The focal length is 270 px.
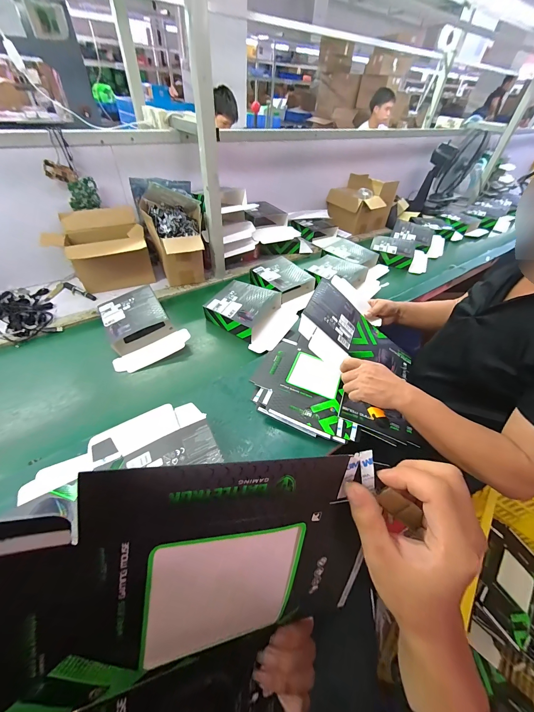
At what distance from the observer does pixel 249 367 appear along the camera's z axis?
2.346 feet

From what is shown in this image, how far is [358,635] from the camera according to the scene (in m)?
0.53

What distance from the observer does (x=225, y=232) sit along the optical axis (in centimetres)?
94.5

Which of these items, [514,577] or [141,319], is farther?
[514,577]

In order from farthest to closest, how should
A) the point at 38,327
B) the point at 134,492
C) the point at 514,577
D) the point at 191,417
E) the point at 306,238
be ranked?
the point at 306,238 > the point at 514,577 > the point at 38,327 > the point at 191,417 > the point at 134,492

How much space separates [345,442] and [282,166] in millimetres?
2195

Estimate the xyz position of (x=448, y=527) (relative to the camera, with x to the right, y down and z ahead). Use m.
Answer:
(0.126, 0.118, 0.186)

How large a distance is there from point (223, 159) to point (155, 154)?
1.15m

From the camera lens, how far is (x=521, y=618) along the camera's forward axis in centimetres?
87.1

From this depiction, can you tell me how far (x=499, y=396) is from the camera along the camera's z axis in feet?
1.73

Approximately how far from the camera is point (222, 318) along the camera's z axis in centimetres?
80.3

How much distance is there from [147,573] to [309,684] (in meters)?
0.23

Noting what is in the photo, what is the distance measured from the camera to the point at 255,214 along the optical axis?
1.14 m

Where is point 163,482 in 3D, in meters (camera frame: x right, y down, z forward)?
(-0.065, 0.080, 0.169)

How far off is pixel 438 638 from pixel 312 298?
61.2 centimetres

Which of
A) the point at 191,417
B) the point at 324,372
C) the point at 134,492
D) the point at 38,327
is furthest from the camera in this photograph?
the point at 38,327

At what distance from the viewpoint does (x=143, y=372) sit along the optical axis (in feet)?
2.31

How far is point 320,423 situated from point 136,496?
0.48 m

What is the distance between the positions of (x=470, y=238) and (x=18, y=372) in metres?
2.16

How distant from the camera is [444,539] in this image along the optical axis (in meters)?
0.18

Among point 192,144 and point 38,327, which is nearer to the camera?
point 38,327

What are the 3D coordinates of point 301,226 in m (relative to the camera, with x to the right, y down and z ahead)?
(0.179, -0.674, 1.401)

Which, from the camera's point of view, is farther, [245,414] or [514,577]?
[514,577]
